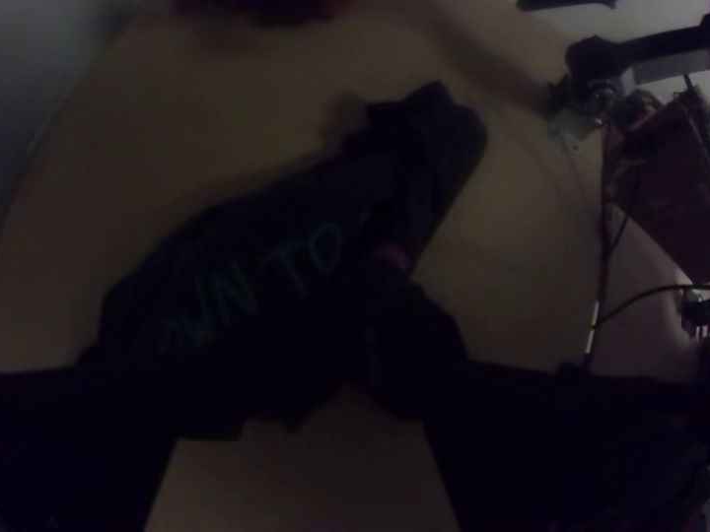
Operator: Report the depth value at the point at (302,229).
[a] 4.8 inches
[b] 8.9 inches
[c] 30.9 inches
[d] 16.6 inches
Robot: b
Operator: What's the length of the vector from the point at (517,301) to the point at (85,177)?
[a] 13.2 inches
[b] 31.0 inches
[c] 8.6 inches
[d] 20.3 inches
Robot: d
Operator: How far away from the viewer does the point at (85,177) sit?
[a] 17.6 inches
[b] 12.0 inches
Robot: b
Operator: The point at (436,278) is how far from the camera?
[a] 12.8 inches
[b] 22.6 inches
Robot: a
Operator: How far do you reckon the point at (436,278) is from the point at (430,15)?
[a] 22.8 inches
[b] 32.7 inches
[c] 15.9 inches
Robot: c
